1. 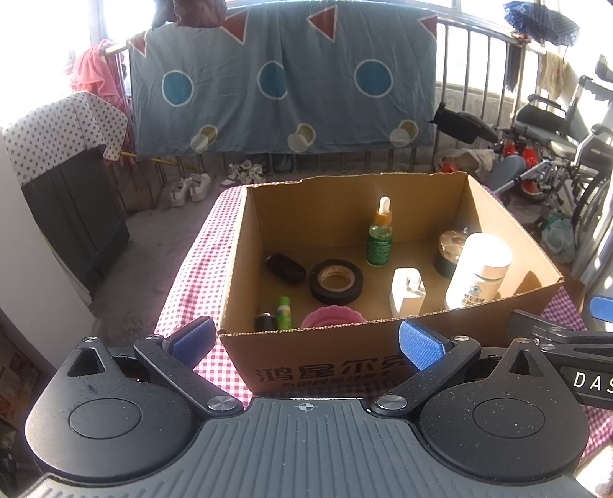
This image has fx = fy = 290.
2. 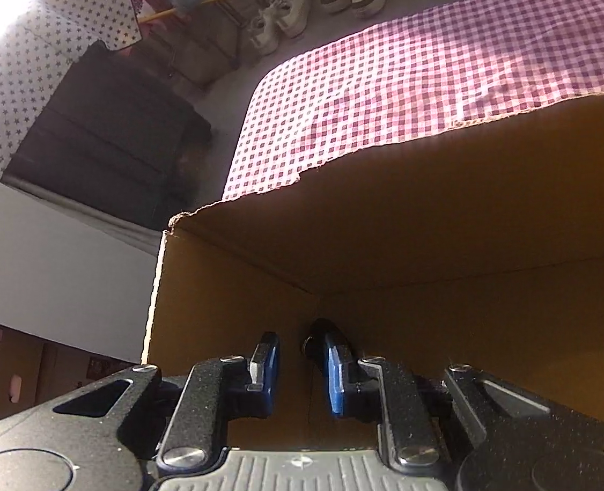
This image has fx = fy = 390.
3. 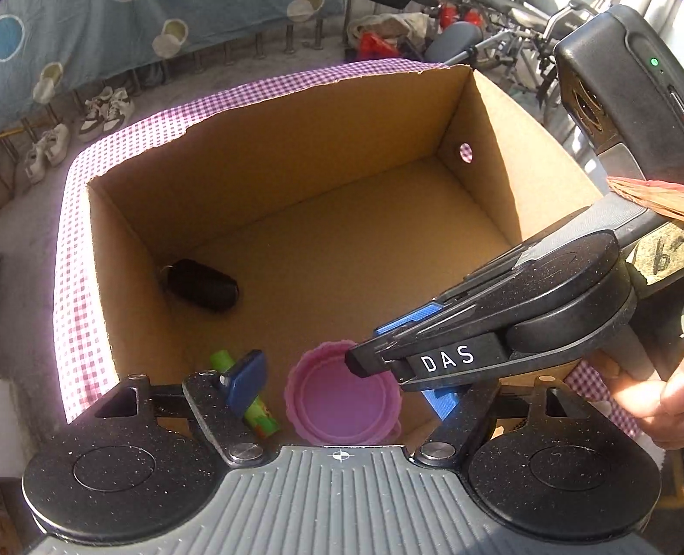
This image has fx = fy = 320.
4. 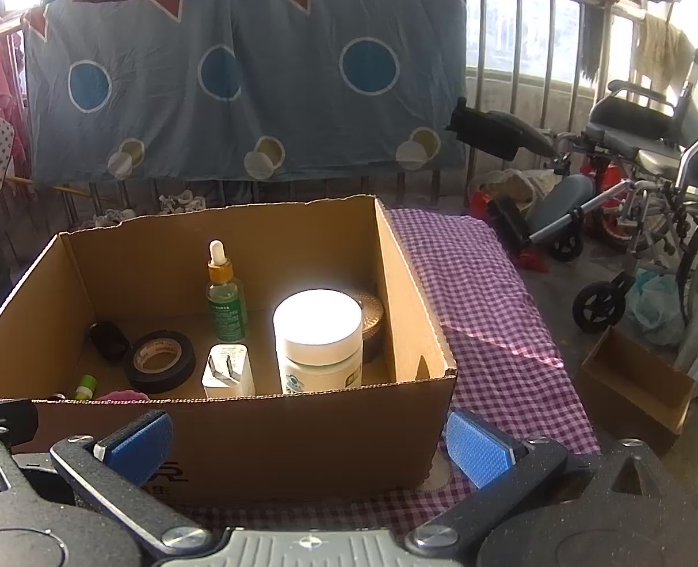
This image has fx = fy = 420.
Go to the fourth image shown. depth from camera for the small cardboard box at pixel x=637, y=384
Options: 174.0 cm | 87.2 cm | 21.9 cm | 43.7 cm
87.2 cm
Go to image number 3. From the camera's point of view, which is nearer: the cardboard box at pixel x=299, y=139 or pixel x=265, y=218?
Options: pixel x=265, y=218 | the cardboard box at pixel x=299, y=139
the cardboard box at pixel x=299, y=139
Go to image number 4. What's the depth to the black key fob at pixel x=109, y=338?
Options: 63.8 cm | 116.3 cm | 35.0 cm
35.0 cm
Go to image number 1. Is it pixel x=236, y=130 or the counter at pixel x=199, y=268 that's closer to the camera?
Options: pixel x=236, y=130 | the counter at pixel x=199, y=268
the counter at pixel x=199, y=268
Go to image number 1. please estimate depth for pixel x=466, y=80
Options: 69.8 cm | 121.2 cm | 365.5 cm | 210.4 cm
121.2 cm
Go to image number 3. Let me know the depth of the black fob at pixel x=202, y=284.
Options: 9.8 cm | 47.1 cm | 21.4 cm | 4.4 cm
21.4 cm
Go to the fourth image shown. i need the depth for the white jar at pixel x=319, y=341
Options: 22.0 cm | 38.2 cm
22.0 cm
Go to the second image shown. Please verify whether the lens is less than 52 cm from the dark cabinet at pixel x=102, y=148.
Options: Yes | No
No
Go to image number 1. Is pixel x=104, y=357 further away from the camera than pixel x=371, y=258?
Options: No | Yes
No
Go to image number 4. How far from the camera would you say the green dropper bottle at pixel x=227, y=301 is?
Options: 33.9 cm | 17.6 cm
33.9 cm
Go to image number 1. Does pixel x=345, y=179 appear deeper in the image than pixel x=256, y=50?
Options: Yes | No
No
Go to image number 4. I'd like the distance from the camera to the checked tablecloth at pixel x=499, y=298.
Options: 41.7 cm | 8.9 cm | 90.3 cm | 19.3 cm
41.7 cm
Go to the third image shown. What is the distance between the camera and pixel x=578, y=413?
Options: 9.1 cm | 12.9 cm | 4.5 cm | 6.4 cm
6.4 cm
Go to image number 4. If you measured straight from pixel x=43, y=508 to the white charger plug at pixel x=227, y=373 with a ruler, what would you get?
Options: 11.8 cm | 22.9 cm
22.9 cm
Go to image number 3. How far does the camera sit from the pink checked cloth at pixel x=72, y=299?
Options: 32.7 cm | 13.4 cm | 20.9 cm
20.9 cm
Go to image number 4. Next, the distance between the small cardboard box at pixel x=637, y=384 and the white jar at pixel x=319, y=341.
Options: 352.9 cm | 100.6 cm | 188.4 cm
100.6 cm
